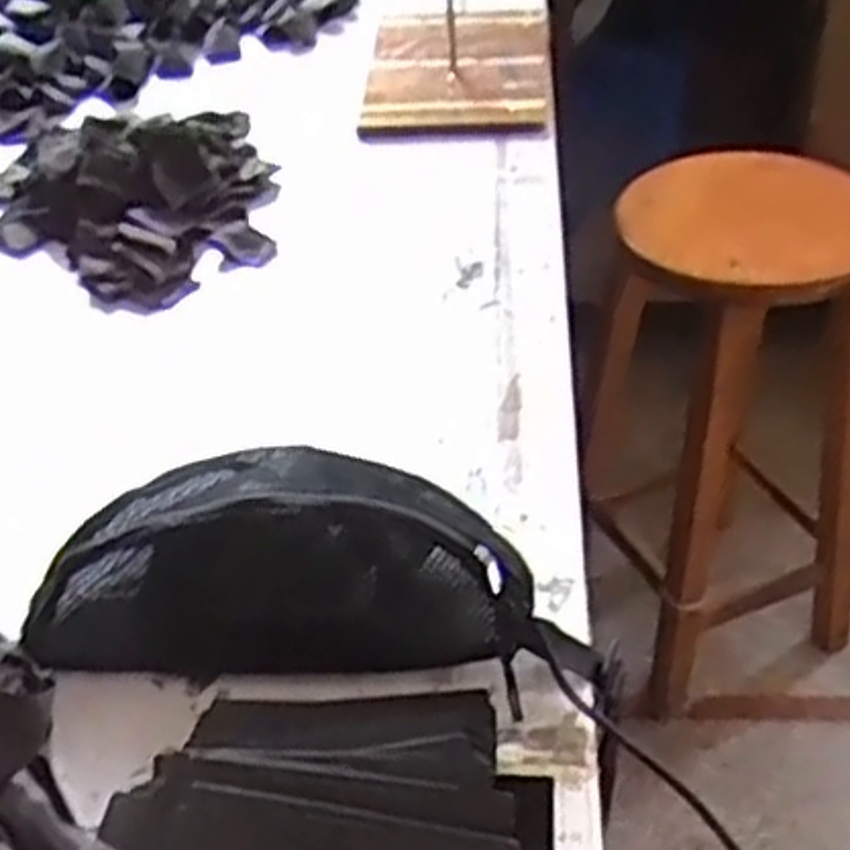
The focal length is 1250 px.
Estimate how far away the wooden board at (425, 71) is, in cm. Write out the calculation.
Endpoints: (366, 78), (550, 71)
Real span: about 18.4 cm
Span in the image = sqrt((550 - 366)^2 + (78 - 71)^2) = 184 px
Depth = focal length * real span / span in the image = 1250 * 18.4 / 184 = 125.0 cm
